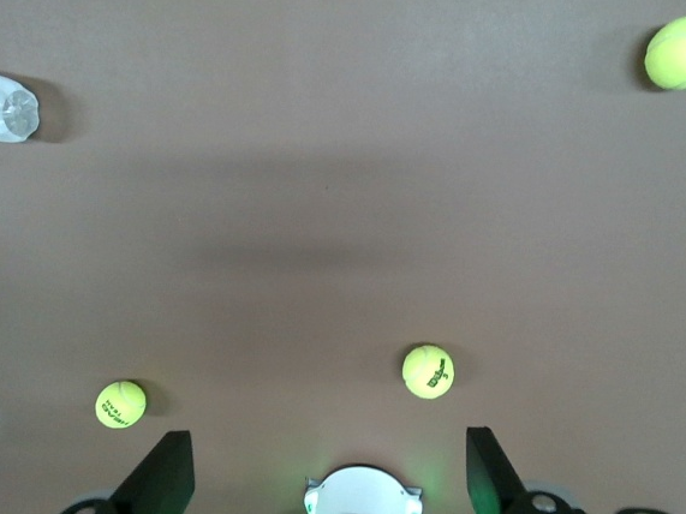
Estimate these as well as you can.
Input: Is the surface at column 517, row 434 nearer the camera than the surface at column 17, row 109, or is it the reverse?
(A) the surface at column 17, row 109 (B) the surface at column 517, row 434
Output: A
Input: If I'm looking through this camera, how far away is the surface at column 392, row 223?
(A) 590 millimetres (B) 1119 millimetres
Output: A
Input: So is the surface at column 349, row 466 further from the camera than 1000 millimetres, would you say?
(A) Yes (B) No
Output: B
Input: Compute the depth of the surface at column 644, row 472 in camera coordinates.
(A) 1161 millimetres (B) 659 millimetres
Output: B
